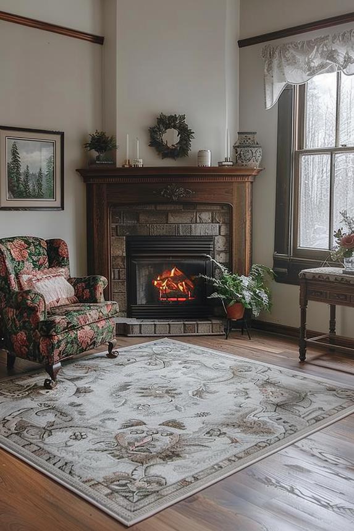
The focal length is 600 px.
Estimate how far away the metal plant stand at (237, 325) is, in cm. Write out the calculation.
Edges: (249, 311), (249, 339)
True size ≈ 27.9 cm
Size in pixels = 339 - 311 = 28 px
Depth = focal length × true size / size in pixels = 600 × 27.9 / 28 = 597.9 cm
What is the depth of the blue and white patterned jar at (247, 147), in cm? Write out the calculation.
Edges: (248, 131), (248, 167)
True size ≈ 34.3 cm
Size in pixels = 167 - 131 = 36 px
Depth = focal length × true size / size in pixels = 600 × 34.3 / 36 = 571.7 cm
